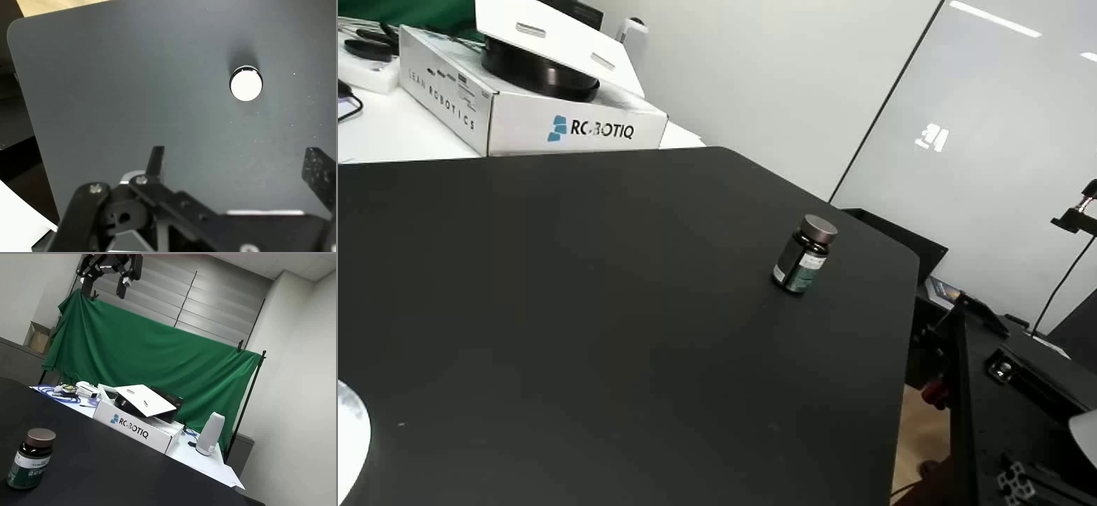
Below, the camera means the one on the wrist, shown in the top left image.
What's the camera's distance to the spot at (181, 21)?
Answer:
22.2 inches
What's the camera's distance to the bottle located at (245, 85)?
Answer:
18.1 inches
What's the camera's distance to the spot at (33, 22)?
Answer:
26.0 inches
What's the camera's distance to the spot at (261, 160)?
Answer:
24.1 inches
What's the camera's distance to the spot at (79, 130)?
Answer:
28.5 inches
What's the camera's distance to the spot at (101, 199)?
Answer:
4.0 inches
